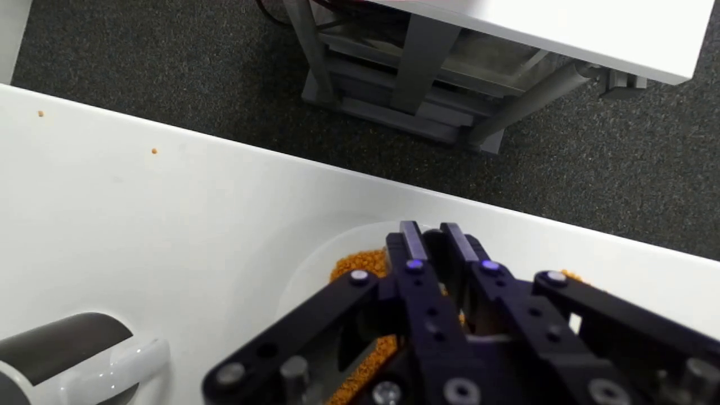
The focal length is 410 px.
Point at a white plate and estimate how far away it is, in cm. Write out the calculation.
Position in the image: (363, 238)
Edges: (281, 295), (388, 221)
Apparent span = sqrt((388 - 281)**2 + (295 - 221)**2) = 130 px
Physical span ~ 9.7 cm
Distance = focal length * physical span / apparent span = 410 * 9.7 / 130 = 30.6 cm
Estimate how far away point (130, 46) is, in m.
1.205
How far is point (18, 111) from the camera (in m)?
0.330
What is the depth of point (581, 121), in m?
1.205
